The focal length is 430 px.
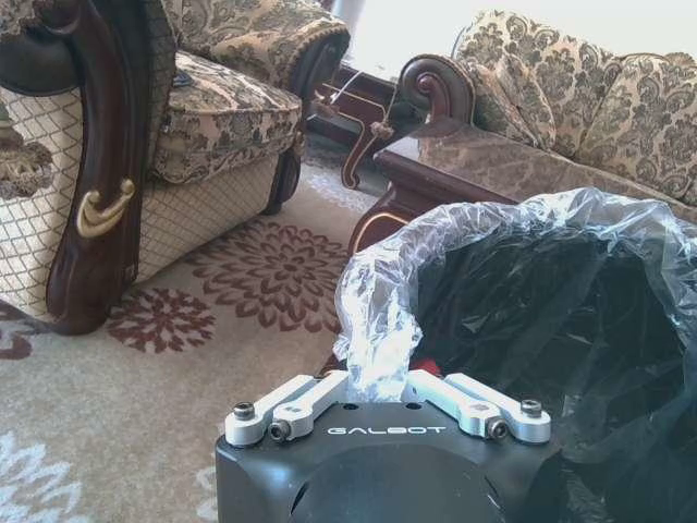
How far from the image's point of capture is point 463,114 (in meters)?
1.666

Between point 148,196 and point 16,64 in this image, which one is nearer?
point 16,64

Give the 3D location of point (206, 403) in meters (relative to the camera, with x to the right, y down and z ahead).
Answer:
(-0.262, 0.245, 0.774)

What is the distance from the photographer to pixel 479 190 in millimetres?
625

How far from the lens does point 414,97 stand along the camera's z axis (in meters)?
1.696

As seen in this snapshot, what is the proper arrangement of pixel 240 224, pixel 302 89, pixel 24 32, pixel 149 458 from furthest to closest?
pixel 240 224
pixel 302 89
pixel 149 458
pixel 24 32

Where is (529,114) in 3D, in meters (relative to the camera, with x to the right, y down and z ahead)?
(0.711, -0.610, 1.695)

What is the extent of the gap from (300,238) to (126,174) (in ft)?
2.466

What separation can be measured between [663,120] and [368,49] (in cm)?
155.2

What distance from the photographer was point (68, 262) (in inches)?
27.19

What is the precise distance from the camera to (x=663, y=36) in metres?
2.087

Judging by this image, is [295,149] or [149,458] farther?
[295,149]

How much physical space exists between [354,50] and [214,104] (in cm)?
190.3

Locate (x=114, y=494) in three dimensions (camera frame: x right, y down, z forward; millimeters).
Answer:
(-332, 317, 598)

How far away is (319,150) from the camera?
2.406 metres

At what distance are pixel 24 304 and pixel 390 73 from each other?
1557 millimetres

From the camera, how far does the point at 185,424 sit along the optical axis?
725mm

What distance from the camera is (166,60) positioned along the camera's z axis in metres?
0.669

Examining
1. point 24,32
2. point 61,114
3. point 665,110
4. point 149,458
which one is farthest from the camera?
point 665,110

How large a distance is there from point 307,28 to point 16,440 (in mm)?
1123

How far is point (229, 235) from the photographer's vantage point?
4.244 feet

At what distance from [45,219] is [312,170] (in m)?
1.492

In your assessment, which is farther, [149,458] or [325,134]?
[325,134]
